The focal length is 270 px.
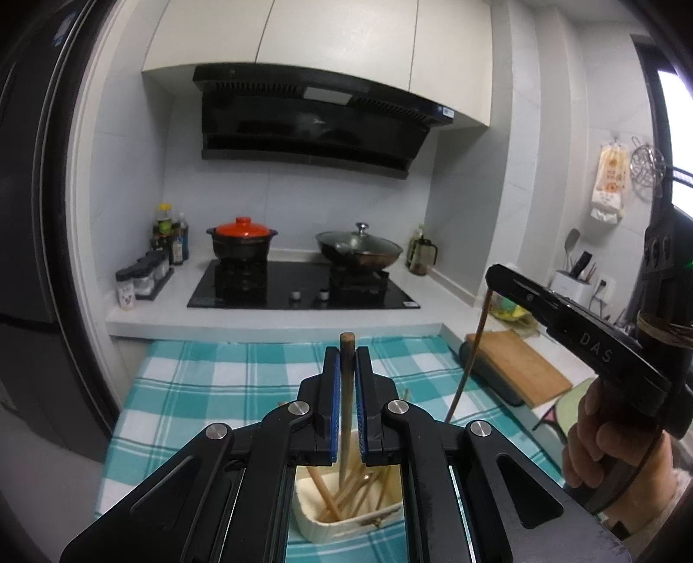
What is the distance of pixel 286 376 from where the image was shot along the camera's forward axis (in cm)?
57.4

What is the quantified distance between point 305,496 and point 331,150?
1075 millimetres

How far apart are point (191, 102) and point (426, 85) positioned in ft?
3.057

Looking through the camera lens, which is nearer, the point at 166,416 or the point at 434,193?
the point at 166,416

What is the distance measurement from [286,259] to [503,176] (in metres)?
0.955

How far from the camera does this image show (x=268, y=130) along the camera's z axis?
81.8cm

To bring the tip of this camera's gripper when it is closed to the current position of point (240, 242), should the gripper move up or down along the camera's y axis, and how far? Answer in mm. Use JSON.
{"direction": "up", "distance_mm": 173}

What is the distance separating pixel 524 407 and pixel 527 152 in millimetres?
892

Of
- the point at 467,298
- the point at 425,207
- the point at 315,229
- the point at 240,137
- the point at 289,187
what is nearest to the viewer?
the point at 240,137

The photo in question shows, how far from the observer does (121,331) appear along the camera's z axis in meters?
0.533

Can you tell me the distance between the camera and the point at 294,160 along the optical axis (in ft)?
3.201

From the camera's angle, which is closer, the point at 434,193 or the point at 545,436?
the point at 545,436

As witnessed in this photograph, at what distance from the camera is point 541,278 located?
82.2 centimetres

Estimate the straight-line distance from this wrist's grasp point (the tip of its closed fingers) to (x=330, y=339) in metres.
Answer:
0.597

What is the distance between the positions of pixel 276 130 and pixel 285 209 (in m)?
0.360

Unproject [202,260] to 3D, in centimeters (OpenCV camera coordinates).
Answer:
(-59.9, -11.2, 101.4)

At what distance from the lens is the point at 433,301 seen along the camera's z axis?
3.182 ft

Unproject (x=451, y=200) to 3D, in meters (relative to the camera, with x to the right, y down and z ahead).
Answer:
(0.477, -0.382, 1.076)

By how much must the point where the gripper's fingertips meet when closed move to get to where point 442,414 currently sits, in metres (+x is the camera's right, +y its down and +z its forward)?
(0.218, 0.247, 0.386)

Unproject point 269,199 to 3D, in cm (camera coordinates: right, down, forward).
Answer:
(-31.9, -37.1, 106.7)

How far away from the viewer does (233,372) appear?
21.74 inches

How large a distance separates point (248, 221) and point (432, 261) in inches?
32.48

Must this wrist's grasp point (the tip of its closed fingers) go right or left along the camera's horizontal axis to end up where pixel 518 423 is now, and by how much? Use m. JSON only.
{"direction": "right", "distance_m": 0.419}

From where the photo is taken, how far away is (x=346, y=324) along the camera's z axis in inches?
28.83

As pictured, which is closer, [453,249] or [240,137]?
[240,137]

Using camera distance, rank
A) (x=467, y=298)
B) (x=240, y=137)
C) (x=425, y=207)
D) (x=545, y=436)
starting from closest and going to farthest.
(x=545, y=436)
(x=240, y=137)
(x=467, y=298)
(x=425, y=207)

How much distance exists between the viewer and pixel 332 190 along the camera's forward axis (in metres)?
1.123
